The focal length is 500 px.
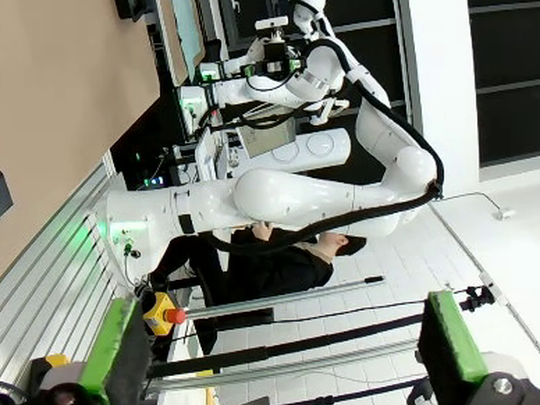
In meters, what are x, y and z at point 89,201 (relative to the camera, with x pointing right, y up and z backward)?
(-0.366, -0.001, -0.981)

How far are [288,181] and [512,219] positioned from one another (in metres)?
4.455

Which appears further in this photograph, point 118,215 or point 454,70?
point 454,70

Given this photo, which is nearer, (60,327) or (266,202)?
(60,327)

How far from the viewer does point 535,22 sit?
4.872 meters

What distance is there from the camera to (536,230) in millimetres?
4427

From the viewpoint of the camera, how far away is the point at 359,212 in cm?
99.9

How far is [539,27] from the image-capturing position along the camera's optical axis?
4.890m

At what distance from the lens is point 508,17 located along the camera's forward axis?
484.8 centimetres

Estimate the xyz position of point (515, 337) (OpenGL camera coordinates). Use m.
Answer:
(1.812, -1.035, -3.369)

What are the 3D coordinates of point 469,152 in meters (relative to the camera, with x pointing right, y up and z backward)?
(2.214, 0.534, -5.279)

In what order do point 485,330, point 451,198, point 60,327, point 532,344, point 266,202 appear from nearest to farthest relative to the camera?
point 60,327, point 266,202, point 532,344, point 485,330, point 451,198

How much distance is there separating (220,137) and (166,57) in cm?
89.7

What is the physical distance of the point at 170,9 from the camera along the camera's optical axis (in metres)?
2.148

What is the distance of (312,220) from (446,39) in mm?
4455

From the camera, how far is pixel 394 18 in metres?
4.944

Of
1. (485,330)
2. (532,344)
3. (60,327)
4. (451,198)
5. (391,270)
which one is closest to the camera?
(60,327)

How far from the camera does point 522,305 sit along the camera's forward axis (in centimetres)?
362.3

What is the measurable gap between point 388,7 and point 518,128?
6.977 feet

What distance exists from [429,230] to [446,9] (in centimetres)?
226.3

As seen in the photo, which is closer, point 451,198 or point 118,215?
point 118,215

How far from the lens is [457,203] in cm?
528.2

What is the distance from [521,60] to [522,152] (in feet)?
3.708
